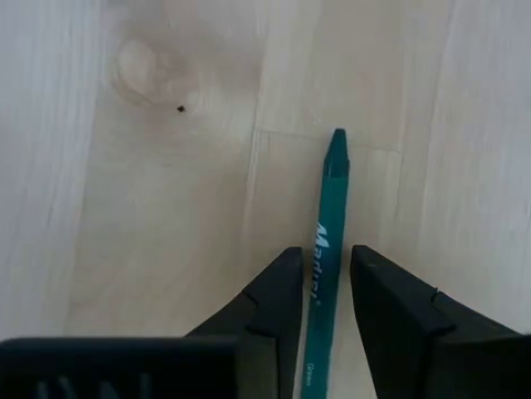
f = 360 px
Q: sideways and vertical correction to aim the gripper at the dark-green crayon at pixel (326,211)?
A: 0.0 centimeters to the right / 1.9 centimeters up.
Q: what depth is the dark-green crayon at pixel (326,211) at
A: 10.1 centimeters.
